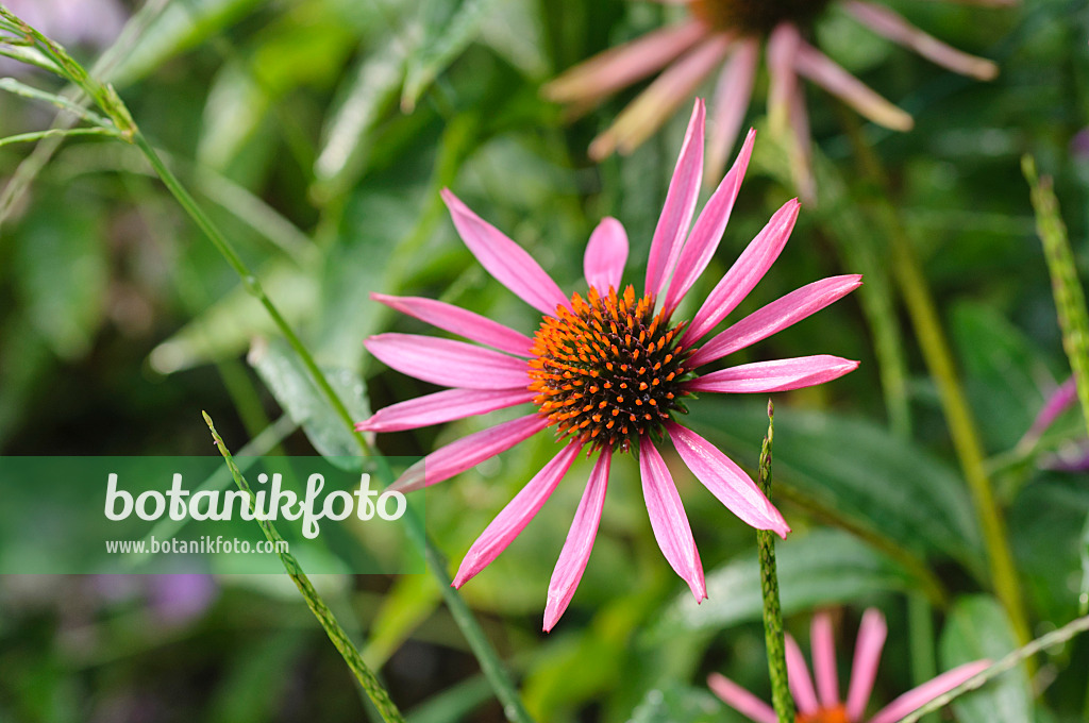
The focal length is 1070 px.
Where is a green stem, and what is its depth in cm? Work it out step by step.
Position in the image: (949, 389)
Endpoints: (853, 123), (1027, 641)
Size in the image = √((1027 − 853)² + (641 − 123)²) = 546 px
Real size ≈ 13.3 cm
Depth = focal length × real size ÷ size in the image = 1070 × 13.3 ÷ 546 = 26.1 cm
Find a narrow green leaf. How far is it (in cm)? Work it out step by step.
Position in the image: (798, 579)
Endpoints: (663, 615), (887, 557)
Size in the image = √((887 − 663)² + (615 − 557)²) = 231 px
Real size ≈ 5.5 cm
Depth = focal length × real size ÷ size in the image = 1070 × 5.5 ÷ 231 = 25.5 cm
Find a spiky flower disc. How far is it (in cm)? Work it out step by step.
Position in the image: (607, 368)
Endpoints: (564, 436), (653, 299)
Size in the image = √((653 − 564)² + (436 − 299)²) = 163 px
Real size ≈ 3.1 cm
Depth = focal length × real size ÷ size in the image = 1070 × 3.1 ÷ 163 = 20.3 cm
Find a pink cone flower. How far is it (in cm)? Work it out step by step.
Position in the image: (605, 370)
Endpoints: (397, 488), (858, 279)
Size in the image = √((858 − 397)² + (488 − 279)²) = 506 px
Real size ≈ 9.4 cm
Depth = focal length × real size ÷ size in the image = 1070 × 9.4 ÷ 506 = 19.9 cm
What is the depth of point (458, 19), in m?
0.256
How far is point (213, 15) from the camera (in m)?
0.312
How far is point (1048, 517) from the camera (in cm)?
27.2
